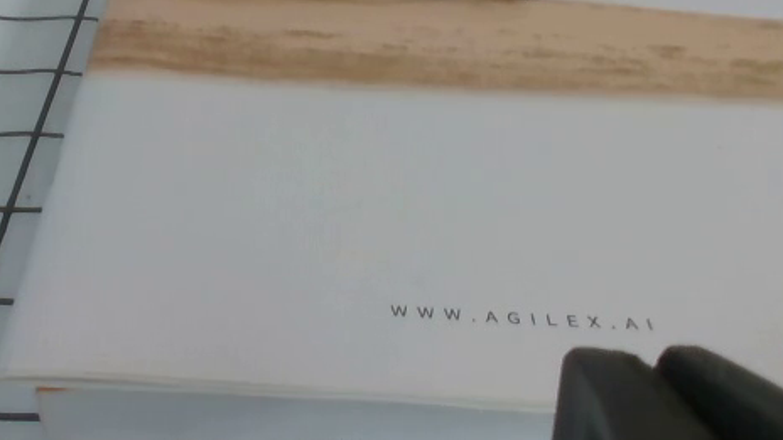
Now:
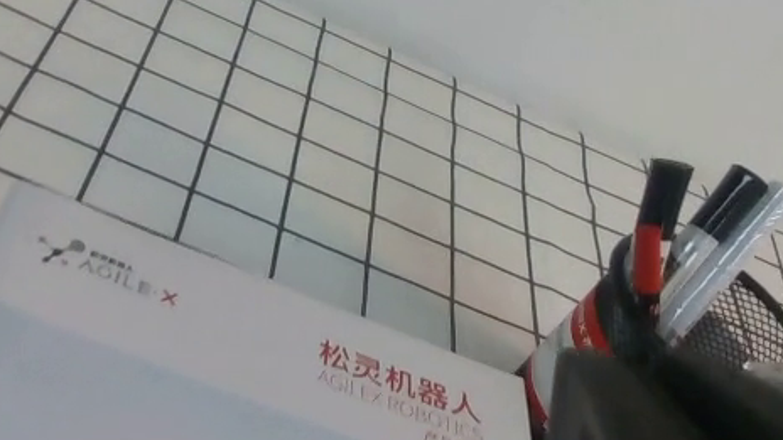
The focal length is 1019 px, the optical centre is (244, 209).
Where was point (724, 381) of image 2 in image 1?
on the gripper
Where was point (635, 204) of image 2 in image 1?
out of view
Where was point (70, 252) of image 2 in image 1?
out of view
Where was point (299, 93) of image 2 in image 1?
out of view
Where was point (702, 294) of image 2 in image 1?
out of view
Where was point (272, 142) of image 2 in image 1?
out of view
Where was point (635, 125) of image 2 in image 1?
out of view
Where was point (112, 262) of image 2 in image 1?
out of view
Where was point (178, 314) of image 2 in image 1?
out of view
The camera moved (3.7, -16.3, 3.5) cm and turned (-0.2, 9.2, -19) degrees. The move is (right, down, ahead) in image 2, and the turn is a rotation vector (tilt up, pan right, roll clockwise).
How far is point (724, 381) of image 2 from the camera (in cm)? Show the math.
Same point in image 1: it moves with the camera, so can't triangulate
Depth ≈ 10.2 cm
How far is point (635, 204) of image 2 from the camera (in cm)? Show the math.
Same point in image 1: out of view, so can't triangulate
Depth ≈ 66.7 cm
